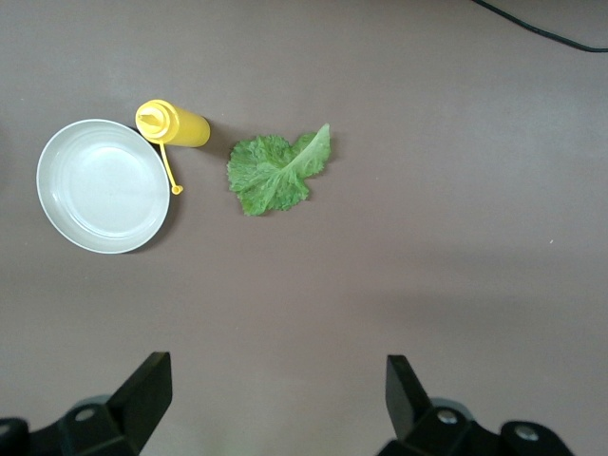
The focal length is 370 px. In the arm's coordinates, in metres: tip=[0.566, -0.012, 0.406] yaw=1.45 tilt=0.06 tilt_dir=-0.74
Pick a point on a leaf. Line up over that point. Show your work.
Leaf: at (269, 170)
Going straight down, the gripper lands at: (306, 225)
Error right in the picture ≈ -0.051 m
Error up in the picture ≈ 0.083 m
Picture right, in the arm's axes = (cos(yaw), sin(yaw)) = (cos(1.45), sin(1.45)) = (0.121, 0.993)
Picture up, in the arm's axes = (-sin(yaw), cos(yaw)) = (-0.993, 0.121)
Move = error right * picture right + error up * picture up = -0.051 * (0.121, 0.993) + 0.083 * (-0.993, 0.121) = (-0.089, -0.041) m
Target = tip + move = (0.566, -0.012) + (-0.089, -0.041) = (0.477, -0.053) m
Length of the move = sqrt((-0.089)^2 + (-0.041)^2) = 0.098 m
Lined up already (within 0.02 m)? 0.098 >= 0.02, so no
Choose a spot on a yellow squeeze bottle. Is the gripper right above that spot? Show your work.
Yellow squeeze bottle: at (165, 123)
Going straight down, the gripper lands at: (306, 225)
Error right in the picture ≈ -0.146 m
Error up in the picture ≈ 0.135 m
Picture right, in the arm's axes = (cos(yaw), sin(yaw)) = (cos(1.45), sin(1.45)) = (0.121, 0.993)
Picture up, in the arm's axes = (-sin(yaw), cos(yaw)) = (-0.993, 0.121)
Move = error right * picture right + error up * picture up = -0.146 * (0.121, 0.993) + 0.135 * (-0.993, 0.121) = (-0.152, -0.129) m
Target = tip + move = (0.566, -0.012) + (-0.152, -0.129) = (0.414, -0.141) m
Length of the move = sqrt((-0.152)^2 + (-0.129)^2) = 0.199 m
Lined up (within 0.02 m)? 0.199 >= 0.02, so no
